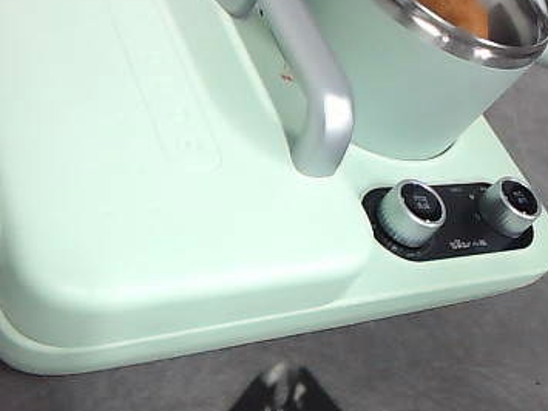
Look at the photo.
The knob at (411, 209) sits toward which compass direction, west or east, if this photo was taken with the camera level and looking south?
West.
To put the knob dead centre, is aiming the camera a bit more to the left the correct fix?
No.
